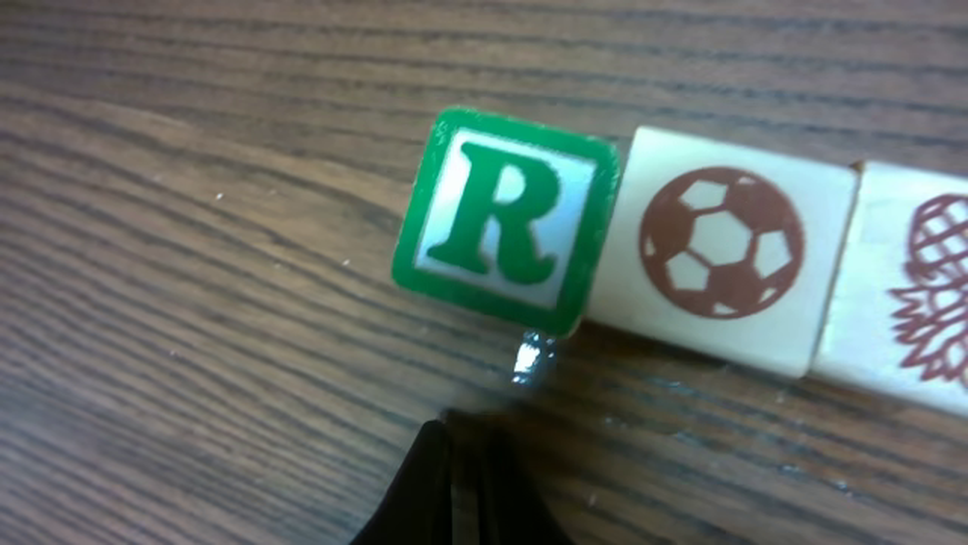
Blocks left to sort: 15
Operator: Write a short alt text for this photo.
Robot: Toy blocks with printed pictures and a letter lie in a row on a wooden surface.
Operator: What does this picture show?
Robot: It shows a row of three blocks on a dark wood-grain surface, printed with a green letter R, a brown soccer ball and a reddish-brown pineapple-like design, with a dark pointed shape at the bottom edge.
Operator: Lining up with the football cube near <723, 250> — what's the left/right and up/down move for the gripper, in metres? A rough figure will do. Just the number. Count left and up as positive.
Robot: -0.03, +0.05
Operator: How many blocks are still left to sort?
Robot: There are 15 blocks left to sort.
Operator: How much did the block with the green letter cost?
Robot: Can't tell from the photo.
